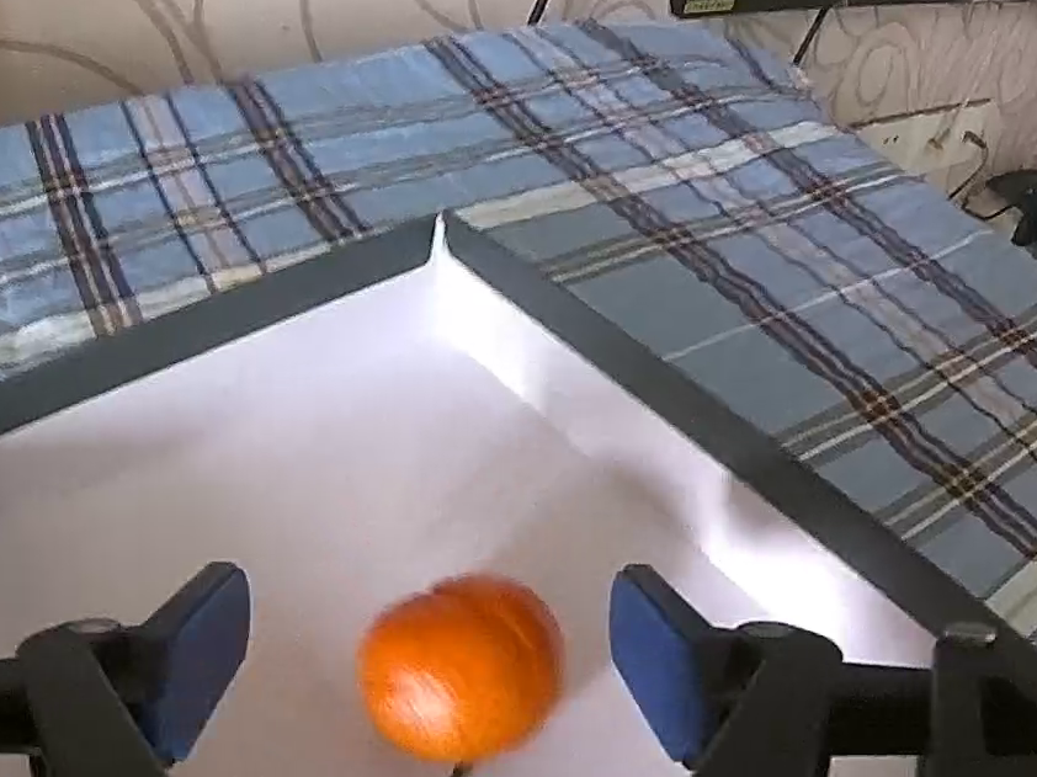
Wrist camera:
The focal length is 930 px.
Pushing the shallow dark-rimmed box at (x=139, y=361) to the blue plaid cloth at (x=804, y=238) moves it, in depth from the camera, farther
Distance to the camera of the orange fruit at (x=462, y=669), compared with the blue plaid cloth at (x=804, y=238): closer.
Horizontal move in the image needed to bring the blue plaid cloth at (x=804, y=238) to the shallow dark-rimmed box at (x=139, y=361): left.
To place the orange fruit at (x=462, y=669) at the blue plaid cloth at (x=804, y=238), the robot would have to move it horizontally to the right in the image.
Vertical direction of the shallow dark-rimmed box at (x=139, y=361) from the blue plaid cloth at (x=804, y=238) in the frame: down
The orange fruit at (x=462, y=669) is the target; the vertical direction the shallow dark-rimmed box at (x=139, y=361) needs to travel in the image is down.
